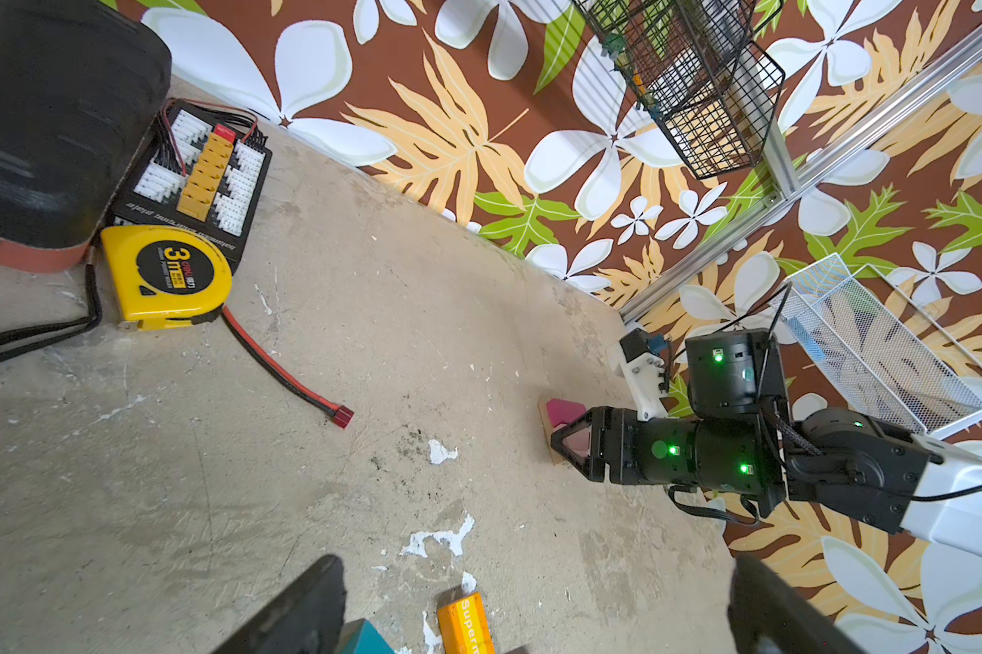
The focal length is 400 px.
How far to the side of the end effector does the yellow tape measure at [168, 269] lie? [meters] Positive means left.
0.216
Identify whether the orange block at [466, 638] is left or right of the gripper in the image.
left
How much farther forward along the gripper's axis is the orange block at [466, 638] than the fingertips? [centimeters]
9.8
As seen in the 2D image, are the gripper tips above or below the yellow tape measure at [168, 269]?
below
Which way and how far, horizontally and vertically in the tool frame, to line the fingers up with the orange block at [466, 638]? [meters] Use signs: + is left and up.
0.045, -0.190
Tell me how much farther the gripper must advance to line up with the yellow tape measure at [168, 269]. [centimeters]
17.5
